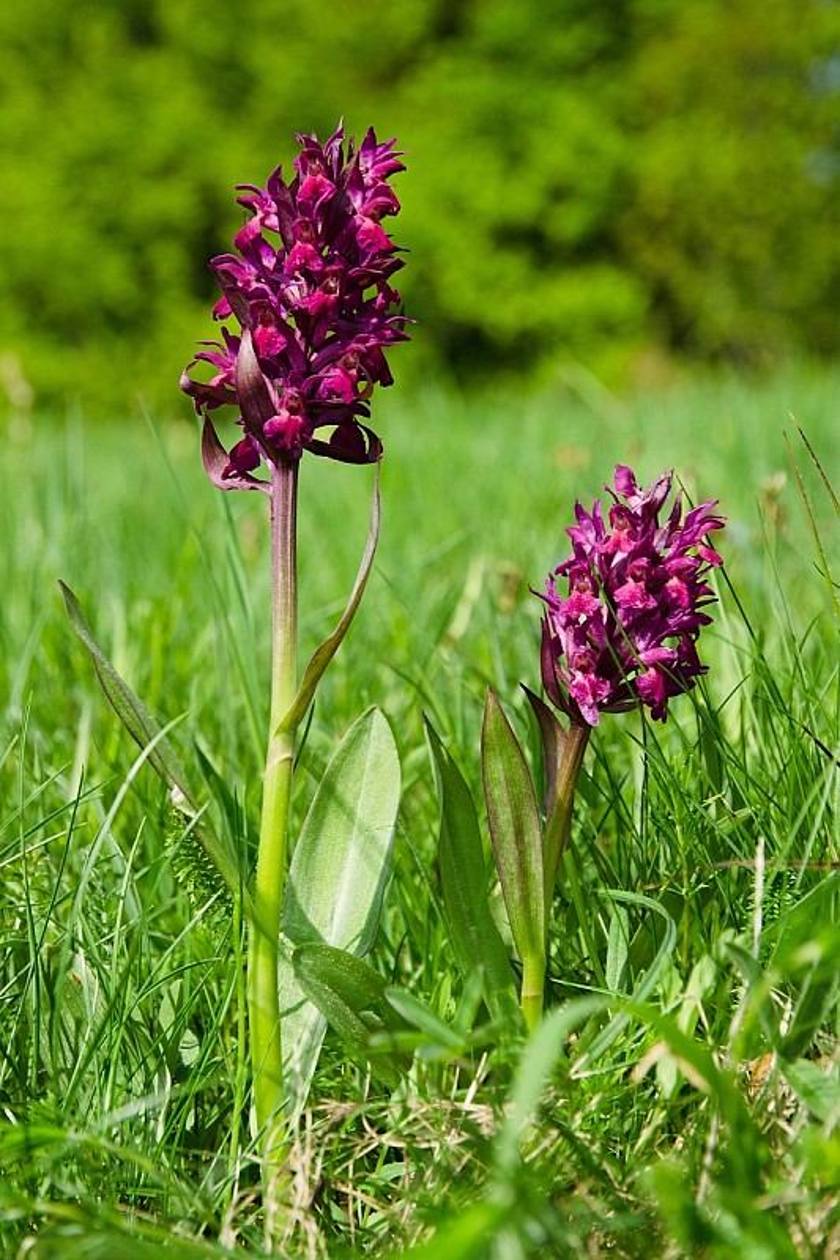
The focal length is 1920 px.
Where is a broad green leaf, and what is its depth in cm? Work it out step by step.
Pixel: (339, 876)
Edge pixels: (292, 1109), (377, 709)
Size in pixels = sqrt((377 - 292)^2 + (1109 - 709)^2) = 409 px
Actual size ≈ 8.7 cm
Depth = focal length * actual size / size in pixels = 1920 * 8.7 / 409 = 40.8 cm
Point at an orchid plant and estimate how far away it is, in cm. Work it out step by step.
Pixel: (349, 819)
Edge pixels: (341, 126), (404, 1071)
Size in pixels = sqrt((404 - 341)^2 + (1071 - 126)^2) = 947 px
Actual size ≈ 19.3 cm
Depth = focal length * actual size / size in pixels = 1920 * 19.3 / 947 = 39.1 cm
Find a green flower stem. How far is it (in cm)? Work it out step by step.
Pixel: (273, 824)
Edge pixels: (267, 1177), (286, 465)
Size in pixels = sqrt((286 - 267)^2 + (1177 - 465)^2) = 712 px
Actual size ≈ 14.3 cm
Depth = focal length * actual size / size in pixels = 1920 * 14.3 / 712 = 38.6 cm
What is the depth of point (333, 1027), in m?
0.39
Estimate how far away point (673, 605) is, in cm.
39.0
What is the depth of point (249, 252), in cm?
38.8
